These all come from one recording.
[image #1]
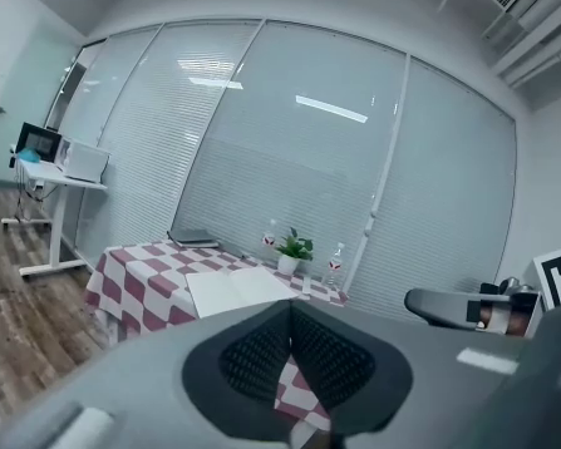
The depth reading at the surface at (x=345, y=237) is 39.3 in.
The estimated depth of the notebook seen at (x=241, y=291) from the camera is 22.1 in.
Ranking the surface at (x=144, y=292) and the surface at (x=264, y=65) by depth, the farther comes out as the surface at (x=264, y=65).
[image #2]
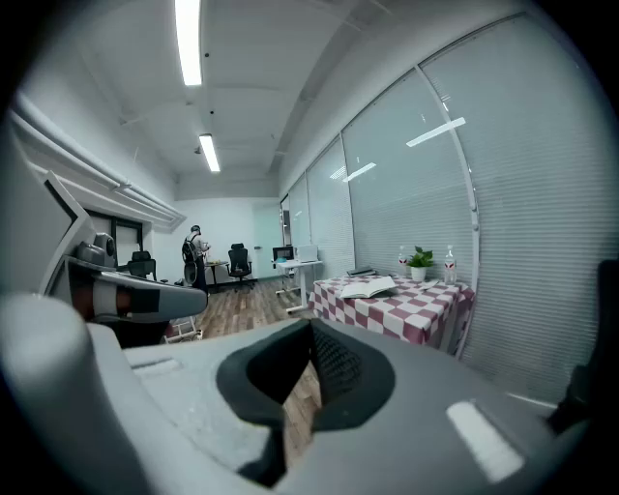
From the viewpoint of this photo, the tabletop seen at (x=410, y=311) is 19.5 in away.
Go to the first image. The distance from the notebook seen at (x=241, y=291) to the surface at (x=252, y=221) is 21.3 in.
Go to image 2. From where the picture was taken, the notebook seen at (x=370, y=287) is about 29.9 in away.
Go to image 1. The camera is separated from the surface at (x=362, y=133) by 37.8 in.
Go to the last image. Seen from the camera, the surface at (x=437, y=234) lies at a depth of 31.2 in.
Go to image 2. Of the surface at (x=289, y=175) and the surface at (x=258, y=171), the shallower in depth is the surface at (x=289, y=175).
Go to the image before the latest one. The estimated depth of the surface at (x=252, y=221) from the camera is 41.5 in.
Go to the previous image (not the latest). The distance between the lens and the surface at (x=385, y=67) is 36.1 in.
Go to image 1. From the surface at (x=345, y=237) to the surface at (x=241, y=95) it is 42.4 in.
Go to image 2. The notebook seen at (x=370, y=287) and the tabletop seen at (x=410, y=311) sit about 10.9 in from each other.
